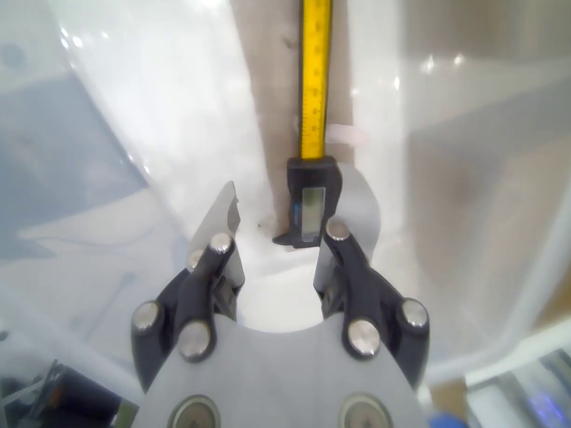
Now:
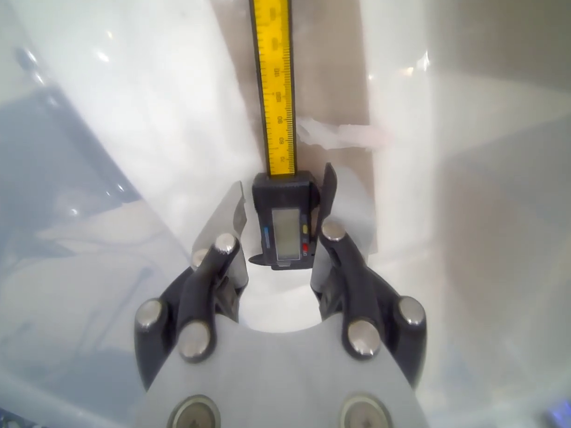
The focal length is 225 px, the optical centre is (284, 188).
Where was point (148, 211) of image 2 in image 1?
[149, 203]
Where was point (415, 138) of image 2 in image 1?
[391, 136]
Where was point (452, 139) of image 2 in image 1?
[420, 137]
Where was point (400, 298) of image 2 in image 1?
on the gripper
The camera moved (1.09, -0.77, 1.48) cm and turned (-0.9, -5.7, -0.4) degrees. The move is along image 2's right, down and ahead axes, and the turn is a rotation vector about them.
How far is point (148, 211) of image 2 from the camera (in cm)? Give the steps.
In image 1: (149, 203)
Lens distortion: small
Without the rotation = (149, 203) rotated by (0.9, 5.7, 0.4) degrees = (178, 198)
Parallax in x = 178 - 148 = 30 px
Pixels from centre = 178 - 284 = -106 px
Depth = (focal length * move right - pixels from centre * move ahead) / parallax = (225 * 1.09 - (-106) * 1.48) / 30 = (245.25 - (-156.88)) / 30 = 402.13 / 30 = 13.4 cm
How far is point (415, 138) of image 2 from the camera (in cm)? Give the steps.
In image 1: (391, 136)
Lens distortion: small
Without the rotation = (391, 136) rotated by (0.9, 5.7, 0.4) degrees = (421, 130)
Parallax in y = 130 - 138 = -8 px, too small to triangulate
Estimated depth: about 11.9 cm
